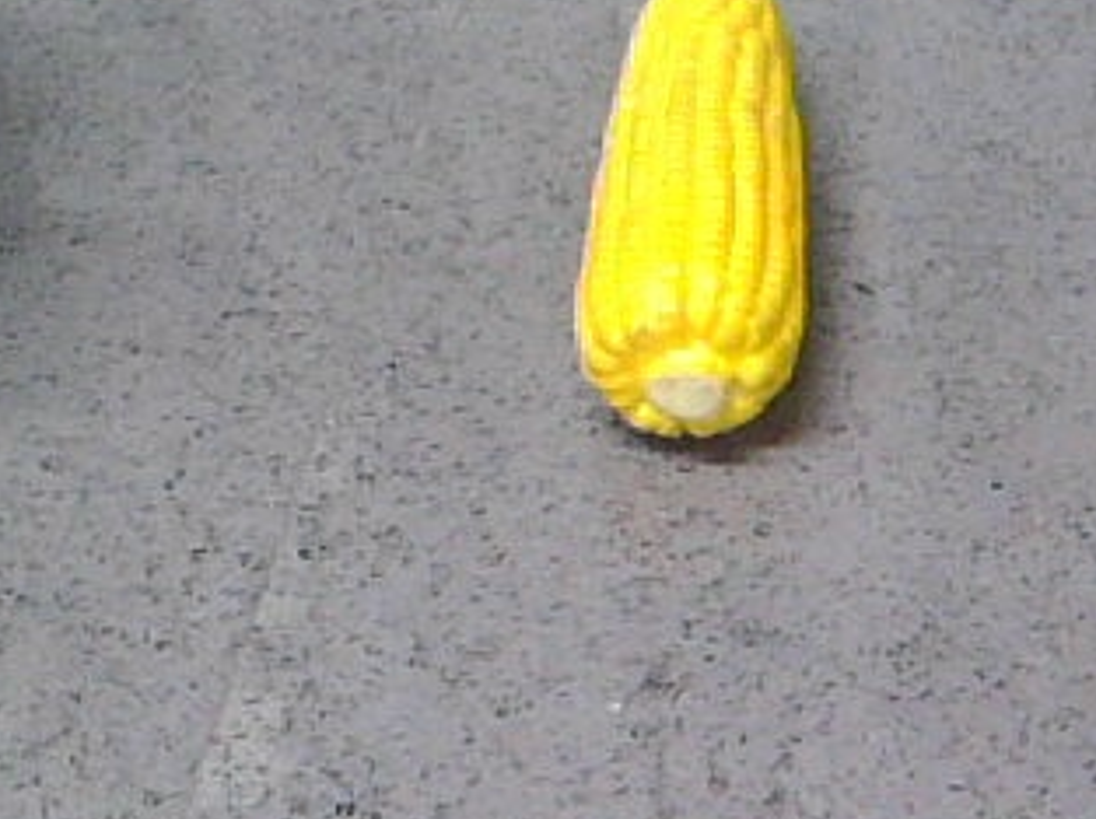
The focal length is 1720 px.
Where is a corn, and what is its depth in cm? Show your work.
Location: (702, 194)
Endpoints: (593, 196), (810, 196)
Size in the image = 810 - 593 = 217 px
Actual size: about 5.1 cm
Distance = focal length * actual size / size in the image = 1720 * 5.1 / 217 = 40.4 cm
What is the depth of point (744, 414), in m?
0.383
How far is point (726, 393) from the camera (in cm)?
37.4
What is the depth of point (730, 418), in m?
0.383
